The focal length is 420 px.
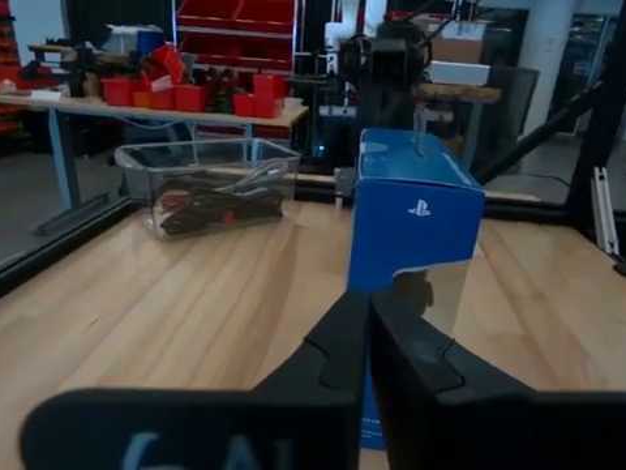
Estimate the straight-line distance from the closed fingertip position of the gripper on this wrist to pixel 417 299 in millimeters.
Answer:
139

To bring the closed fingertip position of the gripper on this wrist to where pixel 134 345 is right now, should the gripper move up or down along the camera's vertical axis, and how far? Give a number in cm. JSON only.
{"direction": "down", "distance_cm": 7.6}

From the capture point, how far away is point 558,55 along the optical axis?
456.1cm

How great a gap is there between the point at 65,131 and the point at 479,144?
2614 mm

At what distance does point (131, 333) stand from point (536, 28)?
5.463 metres

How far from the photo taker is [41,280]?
1.526ft

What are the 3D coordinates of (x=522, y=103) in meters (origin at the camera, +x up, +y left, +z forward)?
(0.882, -1.409, 2.773)

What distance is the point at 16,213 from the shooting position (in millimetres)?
2964

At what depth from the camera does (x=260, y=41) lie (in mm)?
4125

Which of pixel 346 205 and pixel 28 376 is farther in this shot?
pixel 346 205

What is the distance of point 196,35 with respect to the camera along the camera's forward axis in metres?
4.244

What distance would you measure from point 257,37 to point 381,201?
437.8 centimetres

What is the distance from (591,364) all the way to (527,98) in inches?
114.35

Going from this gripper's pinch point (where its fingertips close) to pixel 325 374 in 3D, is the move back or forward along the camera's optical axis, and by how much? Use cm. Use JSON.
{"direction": "back", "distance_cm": 4.6}

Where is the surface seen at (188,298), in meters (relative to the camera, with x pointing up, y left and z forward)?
(-0.066, 0.129, 0.445)

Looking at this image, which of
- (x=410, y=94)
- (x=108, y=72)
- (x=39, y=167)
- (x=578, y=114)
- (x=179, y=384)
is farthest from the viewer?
(x=39, y=167)

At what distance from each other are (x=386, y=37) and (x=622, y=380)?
0.465m

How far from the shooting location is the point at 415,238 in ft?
0.722

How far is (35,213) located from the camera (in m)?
2.987

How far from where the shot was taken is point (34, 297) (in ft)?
1.426

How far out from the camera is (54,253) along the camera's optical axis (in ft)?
1.646

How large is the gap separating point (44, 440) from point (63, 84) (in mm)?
3122

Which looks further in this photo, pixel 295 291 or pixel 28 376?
pixel 295 291

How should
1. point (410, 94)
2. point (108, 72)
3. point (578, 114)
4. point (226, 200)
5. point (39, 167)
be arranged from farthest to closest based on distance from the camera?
point (39, 167), point (108, 72), point (578, 114), point (226, 200), point (410, 94)

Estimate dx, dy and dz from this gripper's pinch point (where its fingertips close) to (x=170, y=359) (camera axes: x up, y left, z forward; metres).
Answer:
(-0.084, 0.135, 0.249)

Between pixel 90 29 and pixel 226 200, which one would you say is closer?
pixel 226 200

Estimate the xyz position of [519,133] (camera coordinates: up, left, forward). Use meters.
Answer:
(0.687, -1.406, 2.803)
